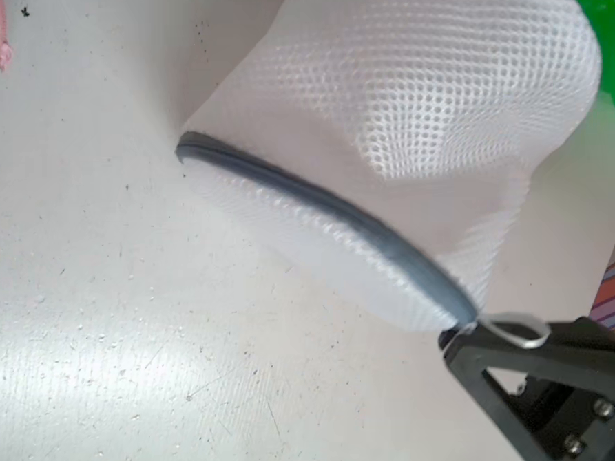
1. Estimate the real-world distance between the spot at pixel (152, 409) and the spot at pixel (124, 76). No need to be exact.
0.20 metres
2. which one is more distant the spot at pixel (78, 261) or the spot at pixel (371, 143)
the spot at pixel (78, 261)
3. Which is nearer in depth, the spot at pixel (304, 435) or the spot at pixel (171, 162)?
the spot at pixel (171, 162)
